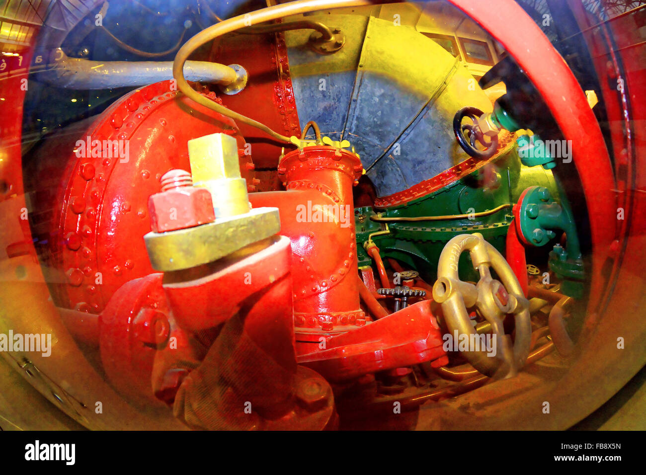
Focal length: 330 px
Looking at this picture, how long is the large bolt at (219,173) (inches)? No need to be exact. About 4 inches, I think.
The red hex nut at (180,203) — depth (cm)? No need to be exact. Somewhere near 32 centimetres.
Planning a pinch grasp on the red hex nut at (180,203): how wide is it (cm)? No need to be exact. Probably around 6 centimetres.
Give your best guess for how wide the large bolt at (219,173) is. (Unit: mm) Close to 54 millimetres.
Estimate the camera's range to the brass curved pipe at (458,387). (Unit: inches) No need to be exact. Approximately 29 inches.
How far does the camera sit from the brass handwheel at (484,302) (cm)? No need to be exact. Maybe 55 centimetres.
